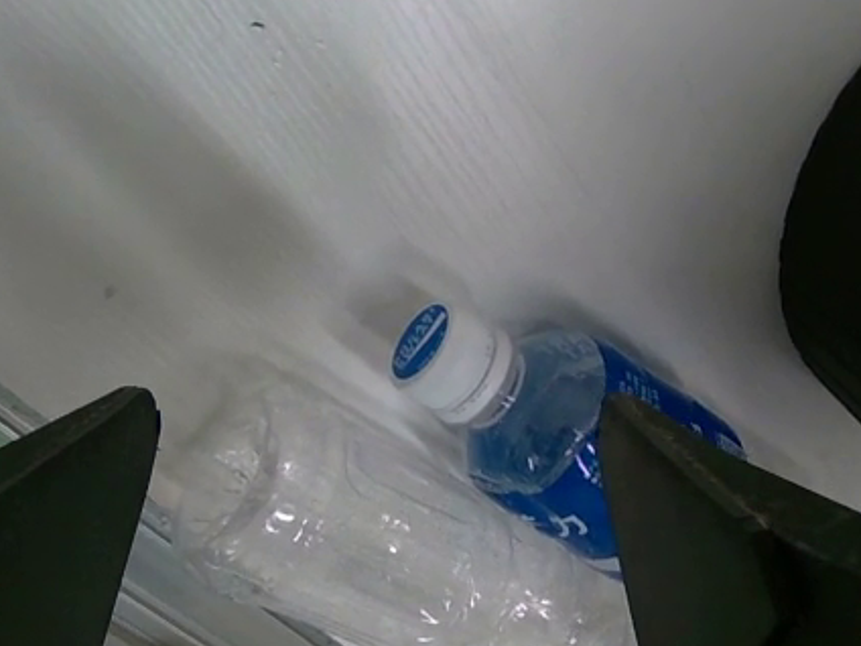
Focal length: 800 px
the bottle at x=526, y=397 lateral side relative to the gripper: right
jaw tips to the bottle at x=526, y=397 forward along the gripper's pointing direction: 0.055 m
